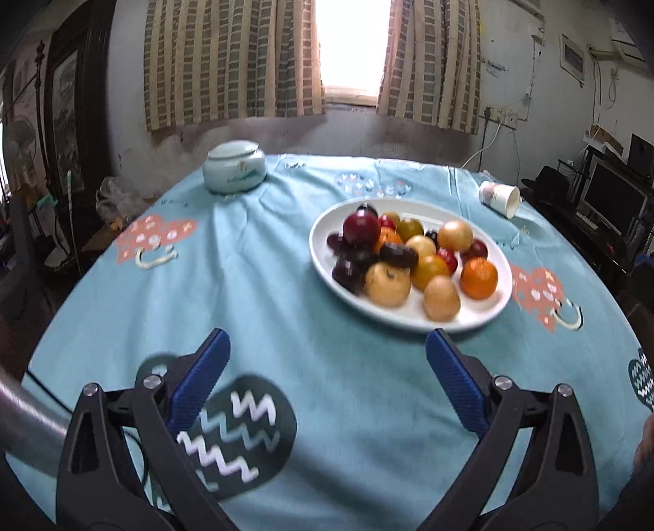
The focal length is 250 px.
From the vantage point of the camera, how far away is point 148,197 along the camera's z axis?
1.133 metres

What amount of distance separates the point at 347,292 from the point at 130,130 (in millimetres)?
1479

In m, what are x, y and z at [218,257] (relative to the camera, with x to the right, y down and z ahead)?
(-0.135, -0.002, 0.296)

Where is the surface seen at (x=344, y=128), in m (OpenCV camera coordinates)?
(0.078, -0.569, 0.996)

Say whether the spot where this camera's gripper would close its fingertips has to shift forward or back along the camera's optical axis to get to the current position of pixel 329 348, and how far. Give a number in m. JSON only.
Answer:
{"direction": "forward", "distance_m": 0.080}

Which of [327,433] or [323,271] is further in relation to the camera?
[323,271]

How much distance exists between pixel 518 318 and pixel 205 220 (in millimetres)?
468

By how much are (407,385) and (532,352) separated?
0.522 feet

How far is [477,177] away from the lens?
1.923ft

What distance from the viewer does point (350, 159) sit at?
60.1cm

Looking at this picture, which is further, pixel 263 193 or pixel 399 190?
pixel 399 190

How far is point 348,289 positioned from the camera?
0.232 m

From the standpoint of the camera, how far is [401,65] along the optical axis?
28.93 inches

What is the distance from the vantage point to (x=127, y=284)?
0.243 metres

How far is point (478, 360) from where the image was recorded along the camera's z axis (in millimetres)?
79

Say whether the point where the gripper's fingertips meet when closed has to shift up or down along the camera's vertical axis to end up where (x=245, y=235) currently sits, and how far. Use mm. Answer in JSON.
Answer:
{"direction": "up", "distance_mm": 67}

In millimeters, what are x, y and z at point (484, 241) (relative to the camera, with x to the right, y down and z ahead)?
(227, -25, 309)

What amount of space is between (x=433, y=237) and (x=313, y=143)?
35.71 inches

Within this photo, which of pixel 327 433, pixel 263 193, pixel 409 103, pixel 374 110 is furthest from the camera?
pixel 374 110

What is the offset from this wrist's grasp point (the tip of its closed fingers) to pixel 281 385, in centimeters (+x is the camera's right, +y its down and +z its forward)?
(-3.5, 6.6, 4.9)

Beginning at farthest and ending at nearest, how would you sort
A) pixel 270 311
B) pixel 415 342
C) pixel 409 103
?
pixel 409 103 → pixel 270 311 → pixel 415 342

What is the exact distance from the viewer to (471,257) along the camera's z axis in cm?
27.6

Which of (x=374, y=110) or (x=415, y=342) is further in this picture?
(x=374, y=110)

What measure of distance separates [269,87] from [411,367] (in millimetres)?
953

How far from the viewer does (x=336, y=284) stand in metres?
0.231

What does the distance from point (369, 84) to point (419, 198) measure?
75.3cm

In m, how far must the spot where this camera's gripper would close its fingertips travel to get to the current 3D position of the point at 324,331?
0.100
